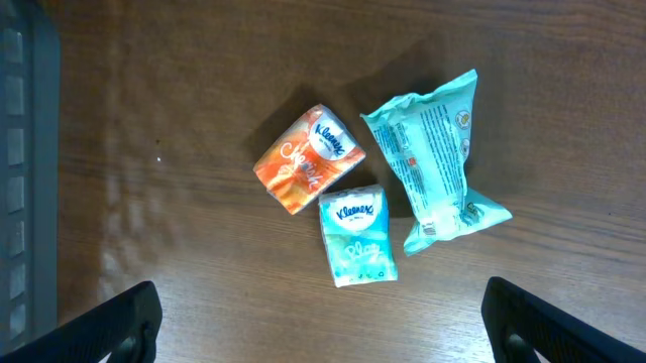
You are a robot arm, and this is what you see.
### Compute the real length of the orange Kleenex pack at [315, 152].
approx. 7.6 cm

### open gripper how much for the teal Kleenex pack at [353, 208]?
approx. 5.0 cm

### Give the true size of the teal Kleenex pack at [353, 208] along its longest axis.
approx. 7.5 cm

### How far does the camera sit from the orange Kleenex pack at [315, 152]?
approx. 25.1 cm

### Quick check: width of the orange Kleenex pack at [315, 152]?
approx. 5.3 cm

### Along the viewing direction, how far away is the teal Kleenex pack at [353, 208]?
approx. 25.1 cm

